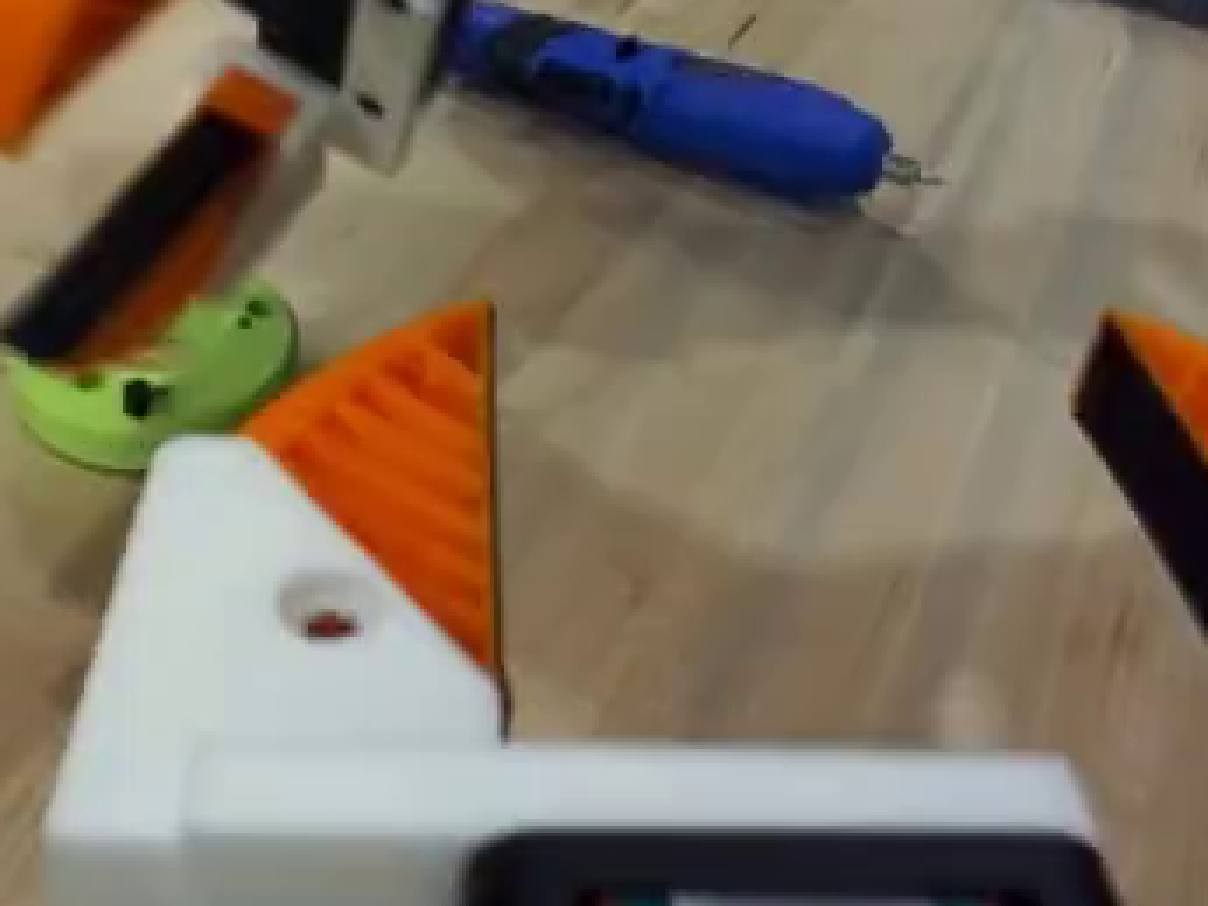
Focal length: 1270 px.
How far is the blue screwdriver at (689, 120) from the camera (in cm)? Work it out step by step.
True span ≈ 4.4 cm
Endpoints: (678, 161), (707, 60)
Apparent span = √((707 - 678)² + (161 - 60)²) = 105 px
Depth = focal length · true span / apparent span = 1270 · 4.4 / 105 = 53.2 cm
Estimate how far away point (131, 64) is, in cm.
57.6
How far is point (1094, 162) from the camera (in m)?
0.59
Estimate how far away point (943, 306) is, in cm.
49.1
